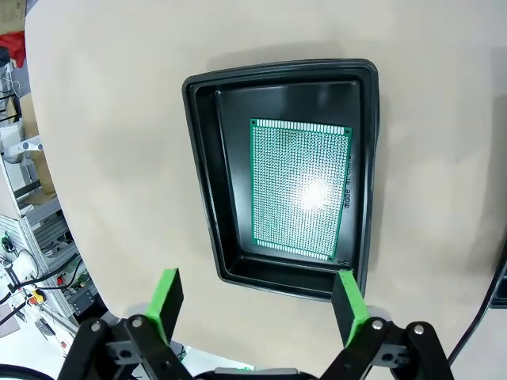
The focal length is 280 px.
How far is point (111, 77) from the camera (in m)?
0.26
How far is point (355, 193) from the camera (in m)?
0.21
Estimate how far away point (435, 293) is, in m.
0.22
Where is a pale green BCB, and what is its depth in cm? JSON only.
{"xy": [301, 188], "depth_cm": 22.9}
